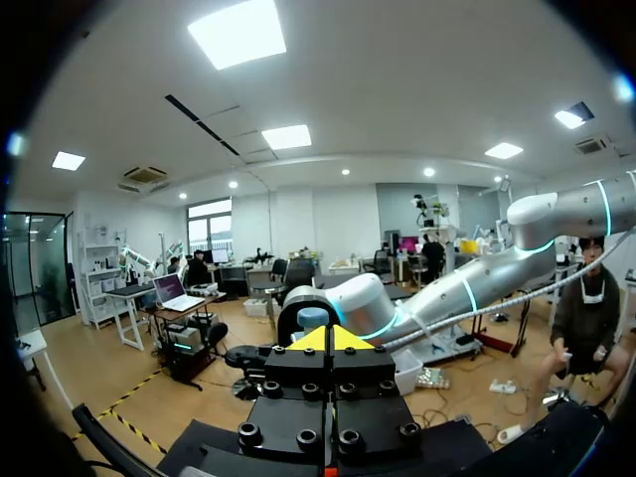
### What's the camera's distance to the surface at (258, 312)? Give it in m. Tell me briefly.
The z-distance from the camera to the surface at (258, 312) is 3.195 metres.

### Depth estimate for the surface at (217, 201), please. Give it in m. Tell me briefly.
The range from the camera to the surface at (217, 201) is 4.975 metres.

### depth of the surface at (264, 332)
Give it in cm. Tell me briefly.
The depth of the surface at (264, 332) is 256.7 centimetres.

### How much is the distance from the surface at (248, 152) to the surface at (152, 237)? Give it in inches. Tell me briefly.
The Euclidean distance from the surface at (248, 152) to the surface at (152, 237) measures 133.8 inches.

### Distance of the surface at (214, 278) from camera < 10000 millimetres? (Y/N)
Y

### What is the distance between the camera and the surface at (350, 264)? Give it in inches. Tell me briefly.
In this image, the depth of the surface at (350, 264) is roughly 134.0 inches.

